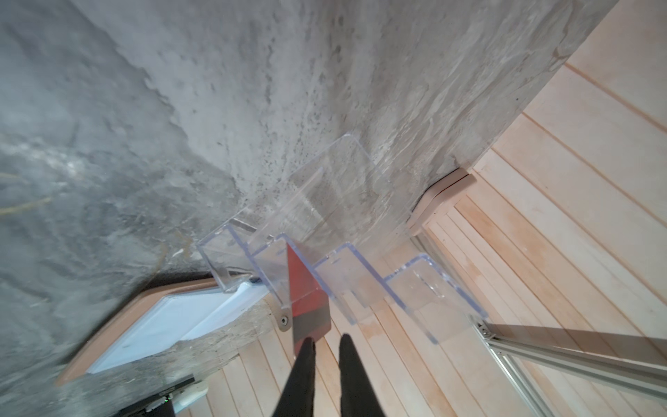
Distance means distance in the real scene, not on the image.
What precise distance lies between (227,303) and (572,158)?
41.9cm

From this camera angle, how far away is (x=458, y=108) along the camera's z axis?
6.73 inches

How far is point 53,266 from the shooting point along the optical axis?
3.44 inches

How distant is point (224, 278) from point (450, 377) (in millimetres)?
818

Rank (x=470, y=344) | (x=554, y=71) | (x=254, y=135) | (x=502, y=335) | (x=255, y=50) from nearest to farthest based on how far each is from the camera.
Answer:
(x=255, y=50) < (x=254, y=135) < (x=554, y=71) < (x=502, y=335) < (x=470, y=344)

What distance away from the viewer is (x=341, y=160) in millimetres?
139

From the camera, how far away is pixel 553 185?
0.327 metres

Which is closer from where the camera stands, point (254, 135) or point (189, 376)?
point (254, 135)

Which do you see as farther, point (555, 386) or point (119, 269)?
point (555, 386)

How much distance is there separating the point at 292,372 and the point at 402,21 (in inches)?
4.72

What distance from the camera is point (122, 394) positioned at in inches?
12.28

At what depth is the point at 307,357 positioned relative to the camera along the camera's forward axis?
0.262ft

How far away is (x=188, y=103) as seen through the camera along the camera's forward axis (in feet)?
0.224

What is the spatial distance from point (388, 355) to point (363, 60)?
0.834 m

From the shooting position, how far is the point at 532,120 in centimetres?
29.7

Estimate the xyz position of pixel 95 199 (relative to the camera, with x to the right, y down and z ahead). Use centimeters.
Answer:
(-7.5, -0.4, 7.6)

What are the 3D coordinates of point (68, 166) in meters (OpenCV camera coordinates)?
(-0.071, -0.012, 0.064)
